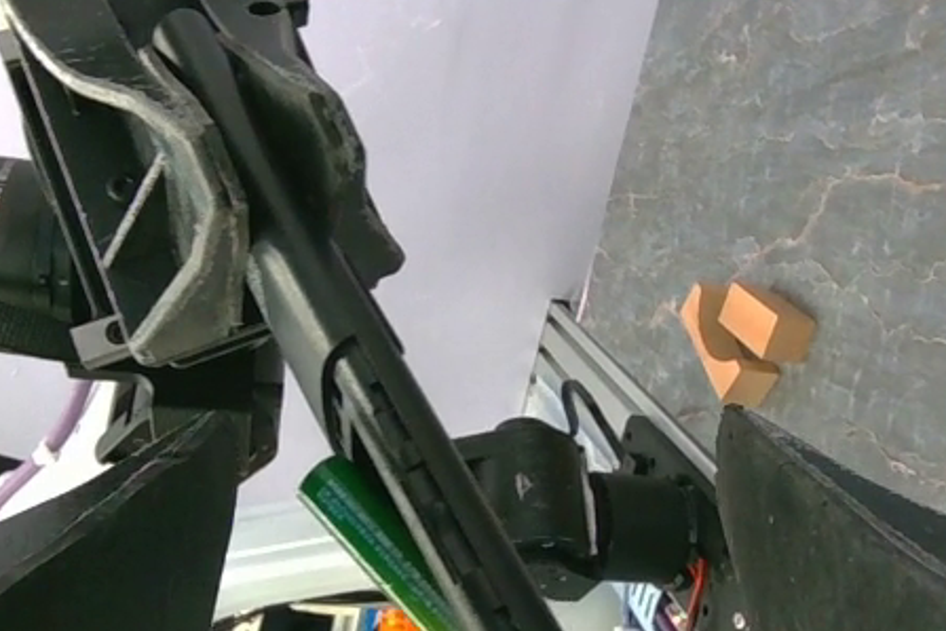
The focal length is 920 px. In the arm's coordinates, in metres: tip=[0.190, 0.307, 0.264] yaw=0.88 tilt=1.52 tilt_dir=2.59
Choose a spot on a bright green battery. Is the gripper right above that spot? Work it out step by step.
Bright green battery: pixel (353, 507)
Going straight down, the gripper lands at: (474, 430)
Offset right in the picture ≈ -0.008 m
Offset up in the picture ≈ -0.013 m
Picture right, in the arm's axes = (cos(yaw), sin(yaw)) = (cos(0.88), sin(0.88)) = (0.637, 0.771)
Picture up, in the arm's axes = (-sin(yaw), cos(yaw)) = (-0.771, 0.637)
Move = offset right * picture right + offset up * picture up = -0.008 * (0.637, 0.771) + (-0.013) * (-0.771, 0.637) = (0.005, -0.014) m
New position = tip + move = (0.190, 0.307) + (0.005, -0.014) = (0.195, 0.293) m
Length of the move = sqrt(0.005^2 + (-0.014)^2) = 0.015 m
Lined up (within 0.02 m)? 0.015 < 0.02, so yes
